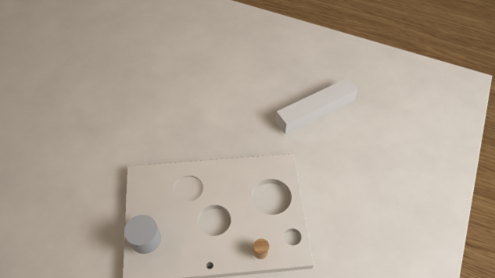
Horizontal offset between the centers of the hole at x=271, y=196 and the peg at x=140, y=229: 5.8 inches
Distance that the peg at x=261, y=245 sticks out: 0.7 inches
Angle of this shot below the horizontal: 56 deg
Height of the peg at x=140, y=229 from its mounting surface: 1.0 inches
